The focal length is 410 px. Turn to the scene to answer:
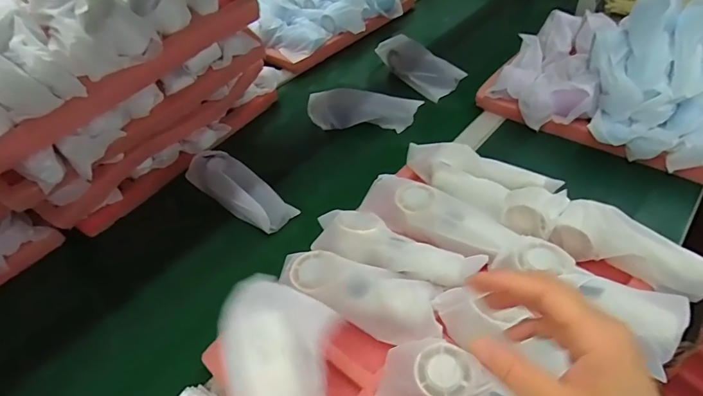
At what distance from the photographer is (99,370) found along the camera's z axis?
0.673m

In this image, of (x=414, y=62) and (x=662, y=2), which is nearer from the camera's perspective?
(x=662, y=2)

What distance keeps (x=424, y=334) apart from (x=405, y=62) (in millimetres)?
587

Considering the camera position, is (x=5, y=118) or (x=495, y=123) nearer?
(x=5, y=118)

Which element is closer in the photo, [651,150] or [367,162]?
[651,150]

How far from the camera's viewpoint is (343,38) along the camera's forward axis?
3.149 feet

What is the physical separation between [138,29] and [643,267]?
65.6cm

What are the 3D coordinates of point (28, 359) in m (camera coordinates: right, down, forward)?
(-0.472, 0.236, 0.602)

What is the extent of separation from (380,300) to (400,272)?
0.050 meters

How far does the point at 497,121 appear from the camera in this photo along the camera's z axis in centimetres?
72.9

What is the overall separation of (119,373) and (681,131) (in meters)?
0.937

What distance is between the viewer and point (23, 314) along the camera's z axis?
23.49 inches

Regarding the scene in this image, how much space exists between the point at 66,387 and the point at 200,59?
21.46 inches

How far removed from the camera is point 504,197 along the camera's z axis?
50.2cm

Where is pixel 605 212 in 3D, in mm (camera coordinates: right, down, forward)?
(286, 16, 464)

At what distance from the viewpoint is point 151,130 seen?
61.1 centimetres

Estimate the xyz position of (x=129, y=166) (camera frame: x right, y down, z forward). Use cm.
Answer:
(-35.0, -5.0, 65.0)

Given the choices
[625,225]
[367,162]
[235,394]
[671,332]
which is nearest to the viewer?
[235,394]

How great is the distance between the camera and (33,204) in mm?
567

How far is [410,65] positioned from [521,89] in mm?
241

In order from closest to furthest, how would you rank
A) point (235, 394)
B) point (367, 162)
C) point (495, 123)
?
point (235, 394) → point (495, 123) → point (367, 162)

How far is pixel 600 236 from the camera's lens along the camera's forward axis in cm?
45.2

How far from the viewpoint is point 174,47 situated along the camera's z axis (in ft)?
1.874
